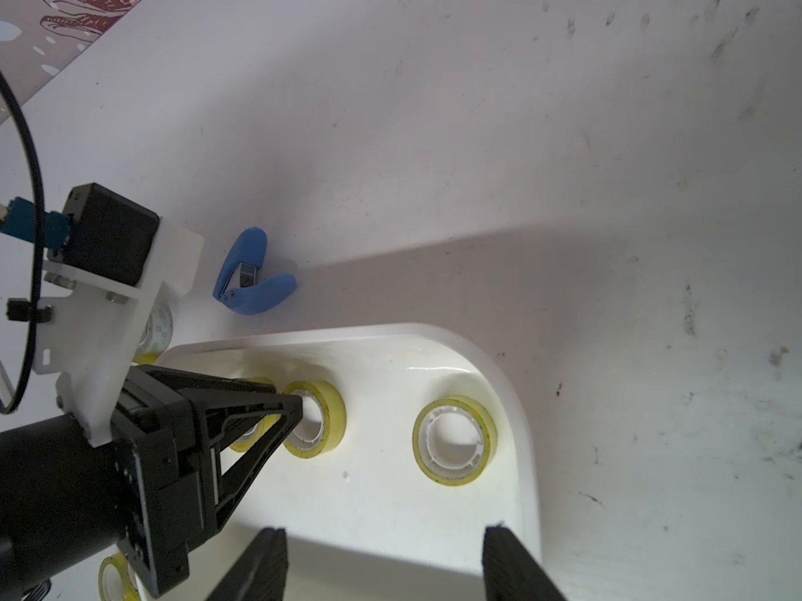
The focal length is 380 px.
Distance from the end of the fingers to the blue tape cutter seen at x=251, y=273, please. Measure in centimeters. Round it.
23
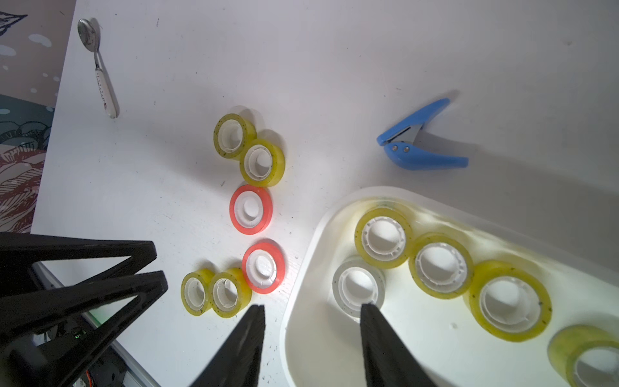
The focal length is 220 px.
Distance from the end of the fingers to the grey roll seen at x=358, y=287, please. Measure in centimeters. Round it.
13
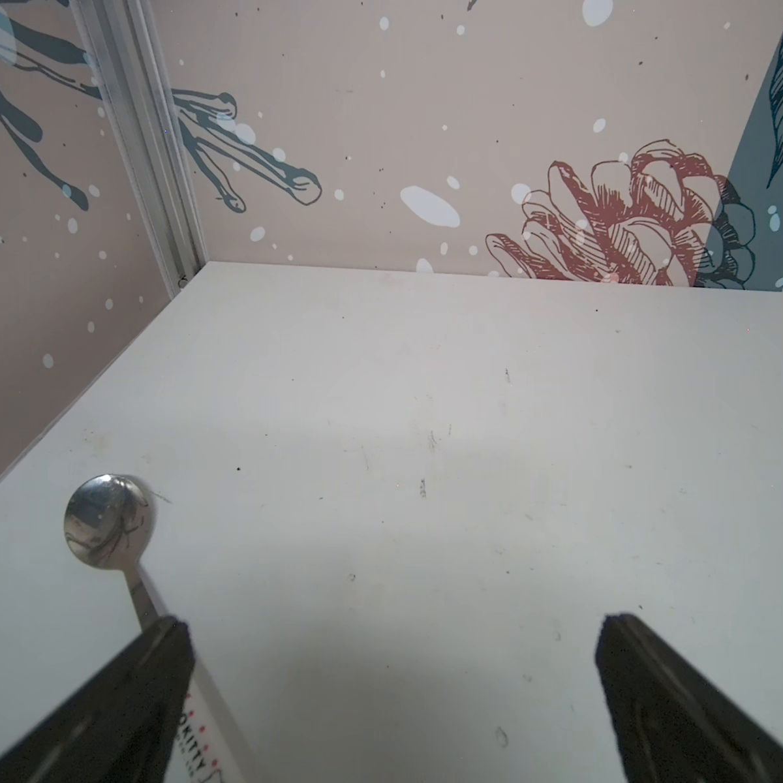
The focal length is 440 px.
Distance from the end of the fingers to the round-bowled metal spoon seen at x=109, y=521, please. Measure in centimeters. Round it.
19
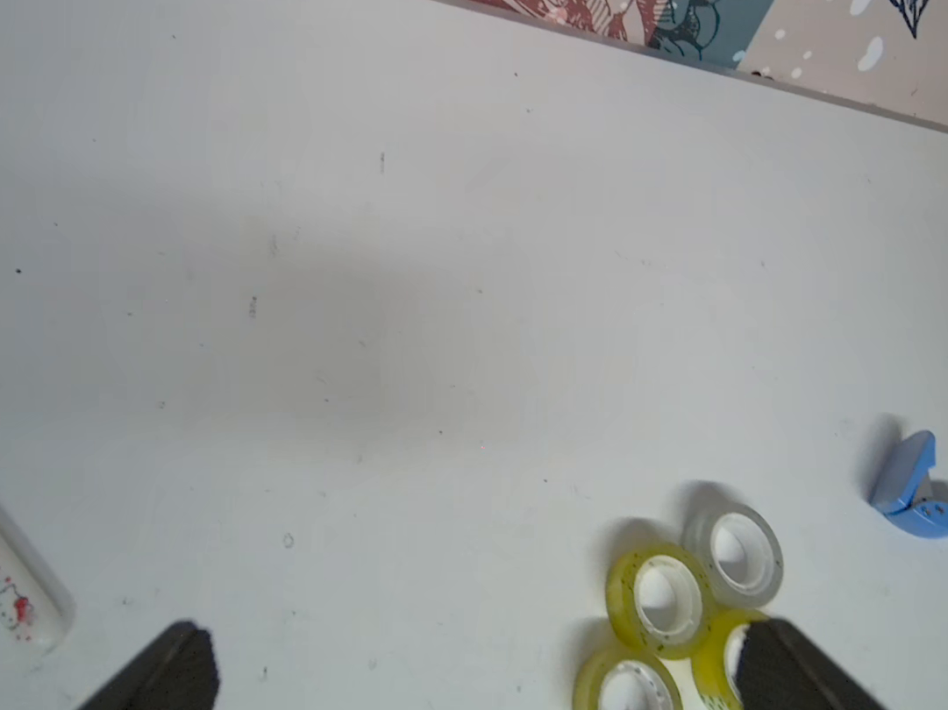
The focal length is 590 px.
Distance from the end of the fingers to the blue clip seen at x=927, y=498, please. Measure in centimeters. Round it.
36
